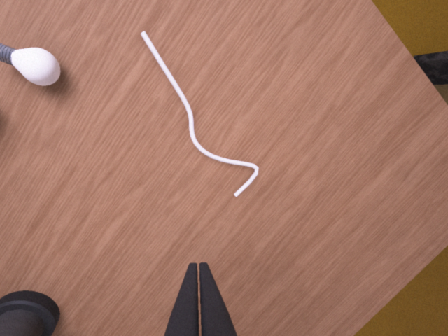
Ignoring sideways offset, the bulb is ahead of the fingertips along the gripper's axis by 0.164 m.
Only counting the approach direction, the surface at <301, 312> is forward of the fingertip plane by 0.188 m.
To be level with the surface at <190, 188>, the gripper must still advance 0.198 m.
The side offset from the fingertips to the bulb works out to 0.156 m to the left.
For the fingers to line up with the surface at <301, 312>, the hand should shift 0.201 m to the right.
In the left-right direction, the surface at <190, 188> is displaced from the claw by 0.006 m to the left.
